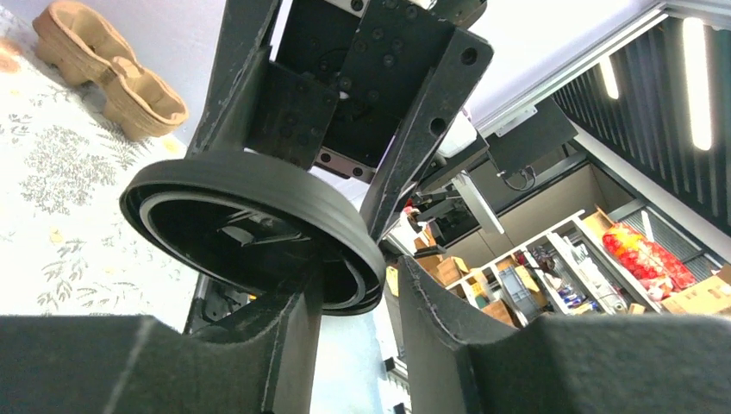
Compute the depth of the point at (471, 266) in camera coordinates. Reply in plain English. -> I'd say 4453 millimetres.
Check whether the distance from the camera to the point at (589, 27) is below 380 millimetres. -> No
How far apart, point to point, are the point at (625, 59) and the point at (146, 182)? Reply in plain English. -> Somewhere around 4045 millimetres.
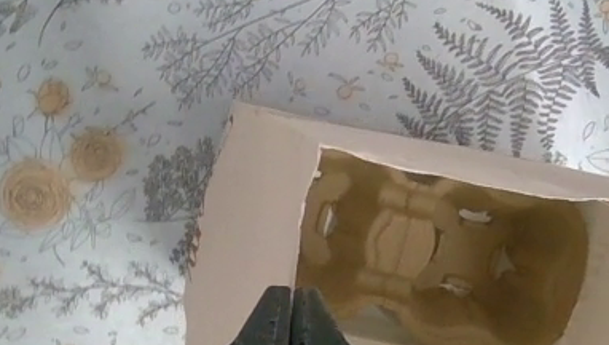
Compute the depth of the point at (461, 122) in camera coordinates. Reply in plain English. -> I'd say 418 millimetres.
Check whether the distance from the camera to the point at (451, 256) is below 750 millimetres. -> Yes
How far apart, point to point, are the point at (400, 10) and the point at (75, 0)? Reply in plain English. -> Somewhere around 184 millimetres.
